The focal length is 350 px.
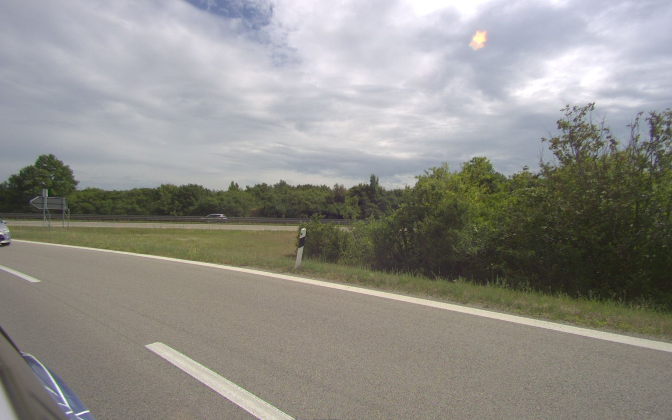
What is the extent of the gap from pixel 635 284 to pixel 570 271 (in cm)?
133

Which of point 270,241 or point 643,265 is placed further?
point 270,241

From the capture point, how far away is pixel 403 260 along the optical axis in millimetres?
13192

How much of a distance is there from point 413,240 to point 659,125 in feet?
23.9

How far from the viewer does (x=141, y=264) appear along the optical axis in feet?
33.3

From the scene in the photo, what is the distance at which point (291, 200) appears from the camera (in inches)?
2626

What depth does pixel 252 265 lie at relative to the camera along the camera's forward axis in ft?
31.9

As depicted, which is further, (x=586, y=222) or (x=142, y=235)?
(x=142, y=235)

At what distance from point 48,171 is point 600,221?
87.9 meters

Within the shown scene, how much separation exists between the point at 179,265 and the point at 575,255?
1063cm

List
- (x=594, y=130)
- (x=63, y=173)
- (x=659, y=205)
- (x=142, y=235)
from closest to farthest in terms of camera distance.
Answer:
1. (x=659, y=205)
2. (x=594, y=130)
3. (x=142, y=235)
4. (x=63, y=173)

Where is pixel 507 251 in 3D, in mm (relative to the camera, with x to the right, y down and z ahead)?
(4838, 1135, 9579)

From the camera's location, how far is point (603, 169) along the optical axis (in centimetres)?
1025

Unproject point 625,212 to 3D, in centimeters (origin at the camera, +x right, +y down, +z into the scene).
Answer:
(716, 10, 847)

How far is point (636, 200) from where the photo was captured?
7.63m

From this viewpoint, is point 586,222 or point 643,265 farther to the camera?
point 586,222

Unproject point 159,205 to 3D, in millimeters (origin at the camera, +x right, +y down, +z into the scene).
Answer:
(-32974, -513, 67172)

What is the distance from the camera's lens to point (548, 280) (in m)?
9.40

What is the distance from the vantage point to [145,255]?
12.6 metres

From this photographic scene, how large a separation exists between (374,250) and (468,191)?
14.4ft

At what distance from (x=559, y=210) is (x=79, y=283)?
461 inches

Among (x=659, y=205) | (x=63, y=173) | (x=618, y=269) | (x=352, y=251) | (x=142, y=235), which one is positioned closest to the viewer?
(x=659, y=205)

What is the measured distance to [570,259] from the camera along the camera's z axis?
10.7m
